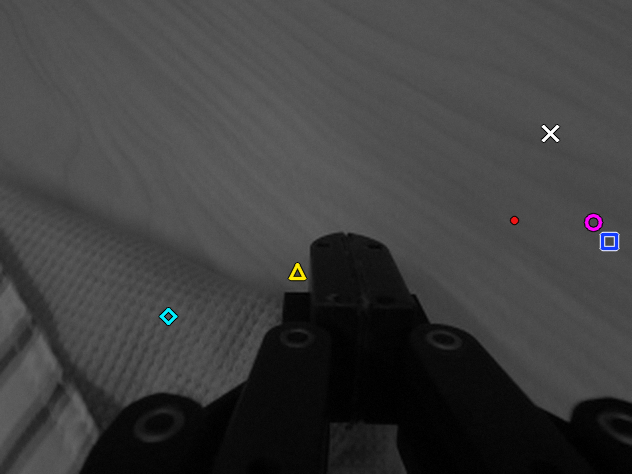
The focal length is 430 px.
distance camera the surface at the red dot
Approx. 127 mm
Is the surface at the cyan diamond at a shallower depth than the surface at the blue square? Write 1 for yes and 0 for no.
1
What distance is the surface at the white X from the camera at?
Approx. 137 mm
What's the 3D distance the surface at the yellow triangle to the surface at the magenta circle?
Approx. 87 mm
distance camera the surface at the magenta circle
Approx. 126 mm
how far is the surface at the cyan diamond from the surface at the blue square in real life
Approx. 120 mm
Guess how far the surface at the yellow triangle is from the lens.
Approx. 124 mm
